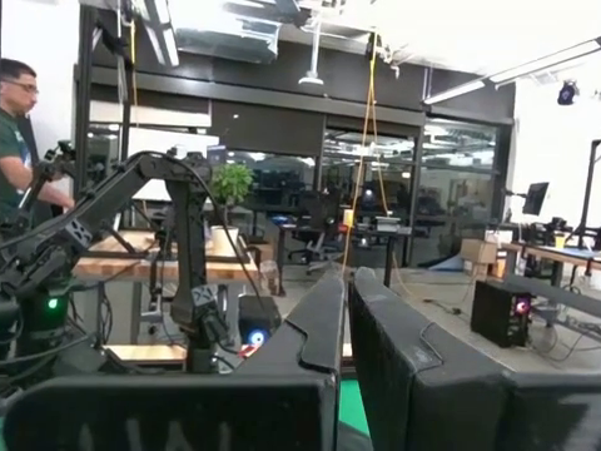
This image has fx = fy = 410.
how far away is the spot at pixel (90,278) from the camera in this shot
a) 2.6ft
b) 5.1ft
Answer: b
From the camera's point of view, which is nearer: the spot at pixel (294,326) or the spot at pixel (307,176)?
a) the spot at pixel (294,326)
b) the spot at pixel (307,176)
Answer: a
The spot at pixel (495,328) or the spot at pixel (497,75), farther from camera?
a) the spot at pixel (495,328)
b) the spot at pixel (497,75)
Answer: b
